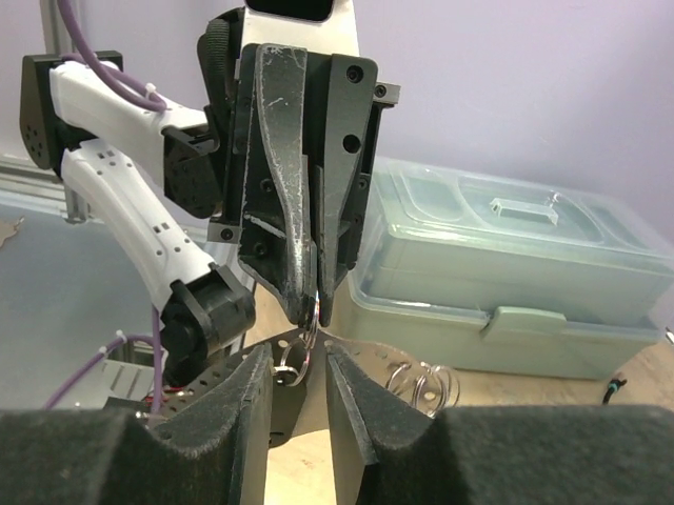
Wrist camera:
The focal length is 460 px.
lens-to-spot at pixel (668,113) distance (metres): 0.653
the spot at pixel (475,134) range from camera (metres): 0.665
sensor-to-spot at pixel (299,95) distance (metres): 0.193
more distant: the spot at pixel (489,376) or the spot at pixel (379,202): spot at pixel (489,376)
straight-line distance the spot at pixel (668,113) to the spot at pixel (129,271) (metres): 0.777
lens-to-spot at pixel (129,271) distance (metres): 0.628
